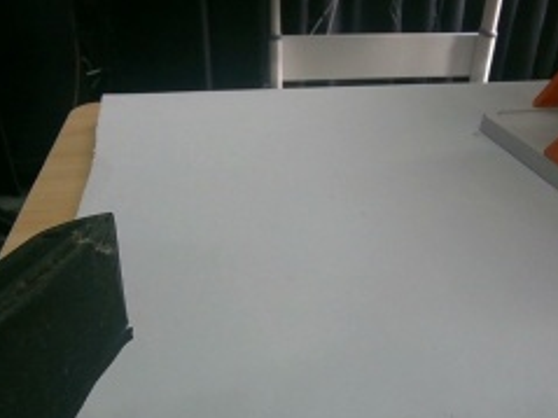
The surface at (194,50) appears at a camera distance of 118.7 cm.
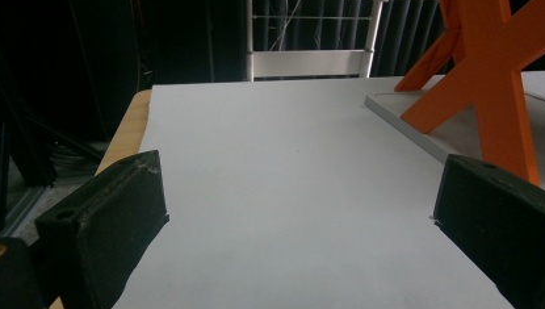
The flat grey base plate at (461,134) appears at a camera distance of 26.8 cm.
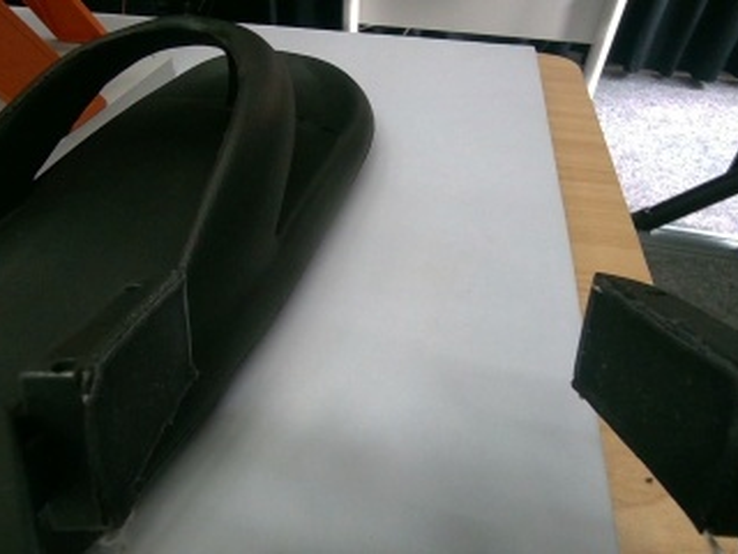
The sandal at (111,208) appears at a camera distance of 16.8 cm.
